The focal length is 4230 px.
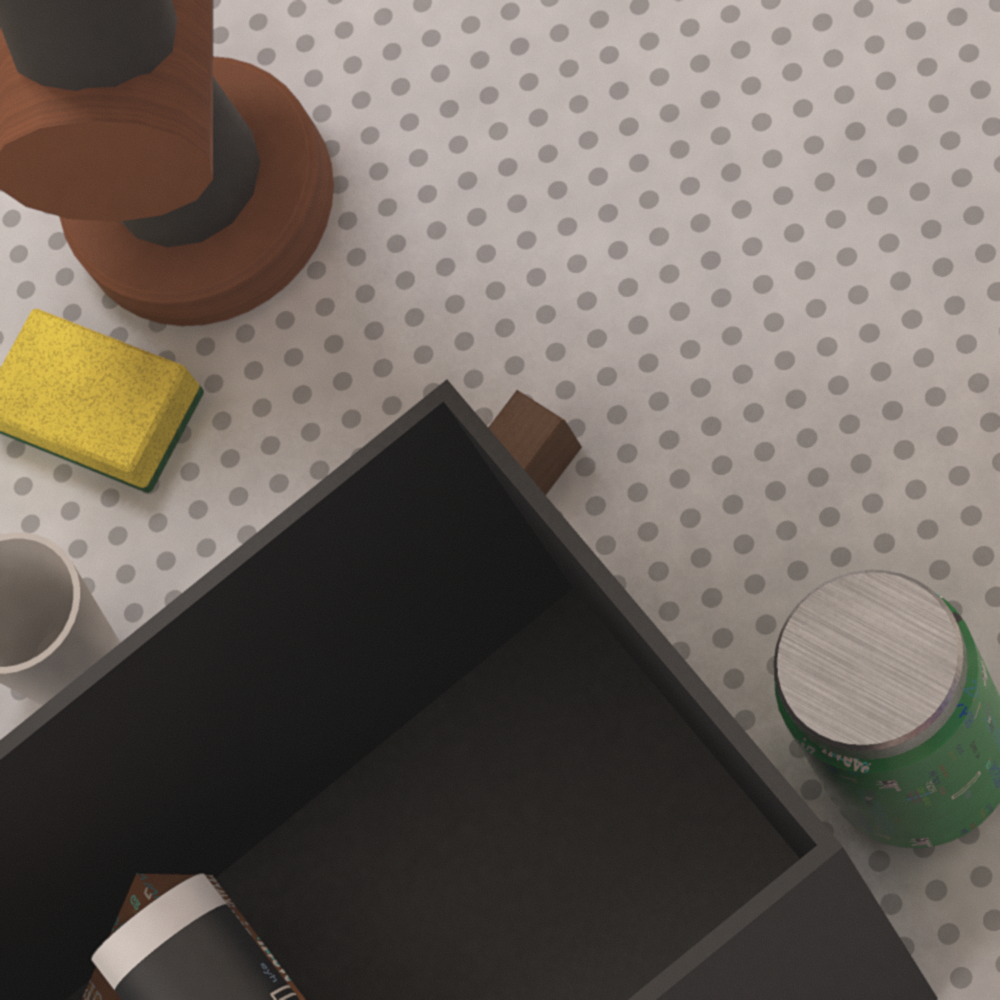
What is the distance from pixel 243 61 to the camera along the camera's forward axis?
200.4 centimetres

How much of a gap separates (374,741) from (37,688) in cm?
15.2

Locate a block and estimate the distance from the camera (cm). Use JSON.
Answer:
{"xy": [536, 439], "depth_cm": 188.8}

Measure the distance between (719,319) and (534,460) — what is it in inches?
4.46

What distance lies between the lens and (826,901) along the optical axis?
1616 millimetres

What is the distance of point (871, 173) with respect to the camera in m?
1.93

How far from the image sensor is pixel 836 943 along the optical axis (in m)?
1.66

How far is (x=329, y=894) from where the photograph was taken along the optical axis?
6.126ft

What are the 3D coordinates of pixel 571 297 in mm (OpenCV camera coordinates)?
(33, -93, 1948)

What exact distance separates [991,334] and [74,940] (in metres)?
0.49

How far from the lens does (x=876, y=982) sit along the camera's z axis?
1.72 metres

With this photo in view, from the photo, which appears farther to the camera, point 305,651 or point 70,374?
point 70,374

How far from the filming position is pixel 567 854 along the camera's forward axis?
1845 millimetres

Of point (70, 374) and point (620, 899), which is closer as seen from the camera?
point (620, 899)

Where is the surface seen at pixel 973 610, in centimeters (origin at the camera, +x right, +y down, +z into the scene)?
(20.6, 4.8, 184.2)

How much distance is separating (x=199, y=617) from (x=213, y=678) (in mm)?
52

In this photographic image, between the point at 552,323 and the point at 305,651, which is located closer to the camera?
the point at 305,651

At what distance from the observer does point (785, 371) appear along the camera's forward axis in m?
1.91

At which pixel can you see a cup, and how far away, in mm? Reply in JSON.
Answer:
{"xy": [43, 616], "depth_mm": 1938}
